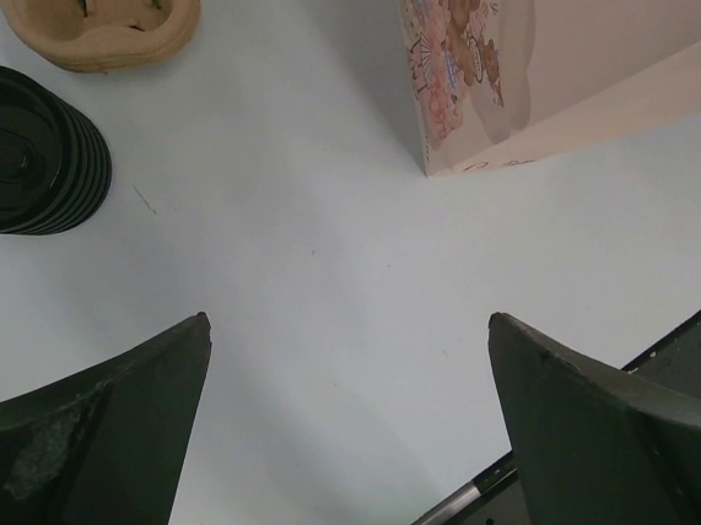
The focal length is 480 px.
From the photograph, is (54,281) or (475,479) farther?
(475,479)

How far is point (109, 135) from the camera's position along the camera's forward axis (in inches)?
13.09

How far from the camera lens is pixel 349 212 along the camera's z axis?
0.351 meters

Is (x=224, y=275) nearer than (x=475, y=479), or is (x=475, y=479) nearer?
(x=224, y=275)

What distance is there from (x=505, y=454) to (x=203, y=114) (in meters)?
0.342

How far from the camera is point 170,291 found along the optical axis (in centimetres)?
34.2

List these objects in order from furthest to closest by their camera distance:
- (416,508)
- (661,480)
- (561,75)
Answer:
(416,508) > (561,75) > (661,480)

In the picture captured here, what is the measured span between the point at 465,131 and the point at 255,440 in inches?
10.28

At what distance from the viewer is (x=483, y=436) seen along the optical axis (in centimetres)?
37.0

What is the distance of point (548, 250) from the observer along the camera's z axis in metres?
0.367

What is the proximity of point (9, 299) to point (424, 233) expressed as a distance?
0.297m

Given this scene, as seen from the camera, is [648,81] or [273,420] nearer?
[648,81]

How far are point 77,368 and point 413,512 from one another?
27.2cm

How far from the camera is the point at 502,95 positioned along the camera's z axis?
197 millimetres

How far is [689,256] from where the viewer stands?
1.237 feet

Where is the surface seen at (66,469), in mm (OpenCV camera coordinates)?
(-45, 33, 75)

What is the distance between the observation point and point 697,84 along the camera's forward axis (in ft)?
0.473

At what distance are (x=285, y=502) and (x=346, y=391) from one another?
9.6cm

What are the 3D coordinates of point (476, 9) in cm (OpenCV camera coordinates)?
(5.3, -10.6, 20.0)

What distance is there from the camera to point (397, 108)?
1.149ft

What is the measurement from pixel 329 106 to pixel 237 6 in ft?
0.306

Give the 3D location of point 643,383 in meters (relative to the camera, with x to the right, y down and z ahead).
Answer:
(0.055, 0.023, 0.089)

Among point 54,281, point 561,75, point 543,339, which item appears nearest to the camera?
point 543,339
